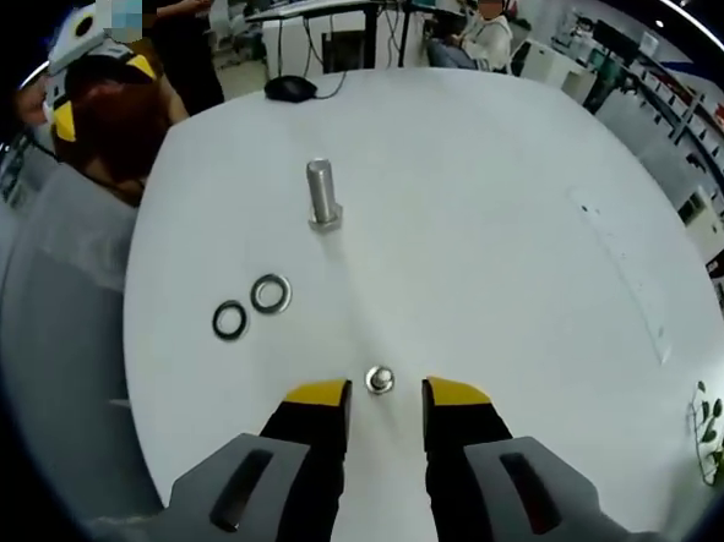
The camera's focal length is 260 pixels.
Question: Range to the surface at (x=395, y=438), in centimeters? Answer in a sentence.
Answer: The camera is separated from the surface at (x=395, y=438) by 15.5 cm.

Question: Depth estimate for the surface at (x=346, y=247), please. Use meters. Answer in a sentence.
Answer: The surface at (x=346, y=247) sits 0.227 m from the camera.

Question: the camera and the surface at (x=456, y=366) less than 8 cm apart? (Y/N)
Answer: N

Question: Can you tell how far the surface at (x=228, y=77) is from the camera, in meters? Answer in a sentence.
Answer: The distance between the lens and the surface at (x=228, y=77) is 2.484 m.

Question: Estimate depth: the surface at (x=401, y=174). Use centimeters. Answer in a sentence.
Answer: The camera sees the surface at (x=401, y=174) at a depth of 27.2 cm.

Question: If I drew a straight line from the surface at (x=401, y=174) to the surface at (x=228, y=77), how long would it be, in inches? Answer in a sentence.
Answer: Going straight from the surface at (x=401, y=174) to the surface at (x=228, y=77) covers 152.5 in.

